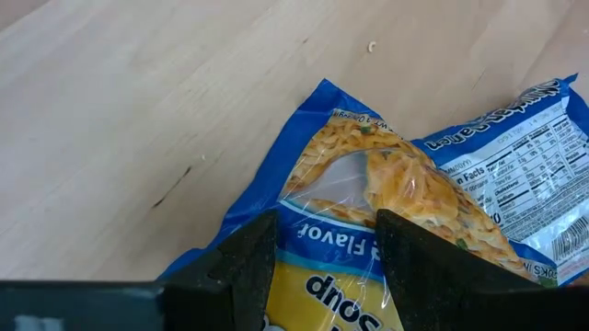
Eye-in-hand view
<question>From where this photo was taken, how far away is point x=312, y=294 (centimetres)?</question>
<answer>10 cm</answer>
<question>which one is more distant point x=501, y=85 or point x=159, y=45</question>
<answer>point x=501, y=85</answer>
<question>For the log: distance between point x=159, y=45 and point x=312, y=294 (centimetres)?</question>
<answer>10 cm</answer>
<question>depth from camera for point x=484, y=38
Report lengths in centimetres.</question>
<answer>15 cm</answer>
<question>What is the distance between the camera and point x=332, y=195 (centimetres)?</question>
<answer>11 cm</answer>
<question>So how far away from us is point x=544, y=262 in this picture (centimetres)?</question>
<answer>14 cm</answer>
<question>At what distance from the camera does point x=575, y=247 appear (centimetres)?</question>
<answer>14 cm</answer>
